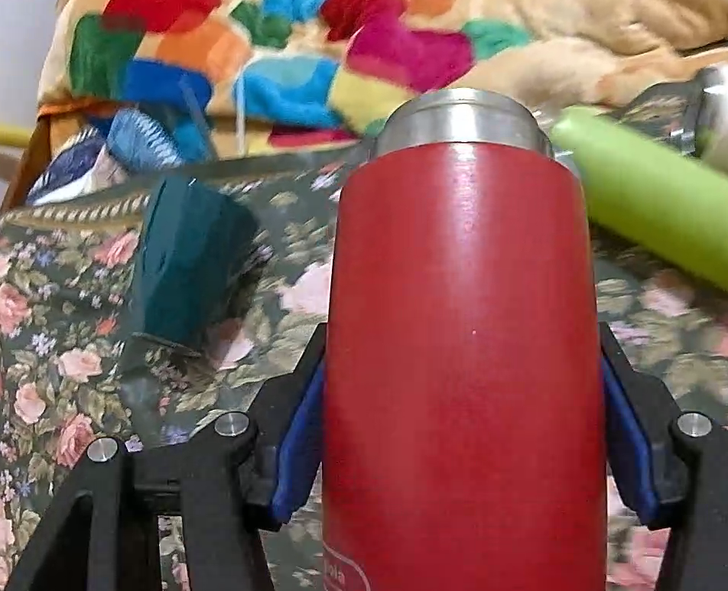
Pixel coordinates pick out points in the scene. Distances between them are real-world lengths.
Operator: The spot at x=329, y=263 and the spot at x=62, y=255: distance?
Robot: Approx. 0.357 m
Operator: distance camera the spot at x=509, y=27
Robot: Approx. 0.520 m
Operator: How far is the spot at x=62, y=255 from me, looking through this camera?
Robot: Approx. 0.450 m
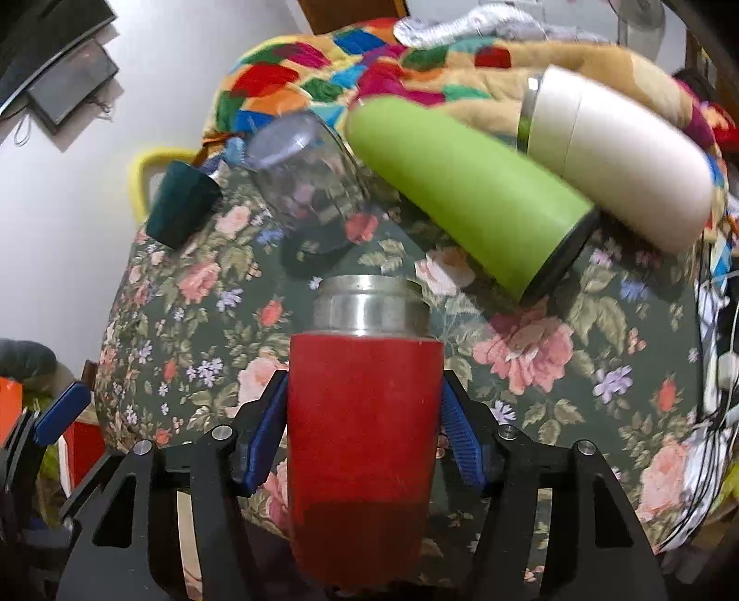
Operator: The spot at x=515, y=113 and the spot at x=254, y=320: distance?
Robot: Approx. 0.462 m
Operator: distance camera the spot at x=244, y=121
Robot: Approx. 0.487 m
Operator: How far is the spot at x=395, y=271 from me, looking through this camera?
Robot: Approx. 0.178 m
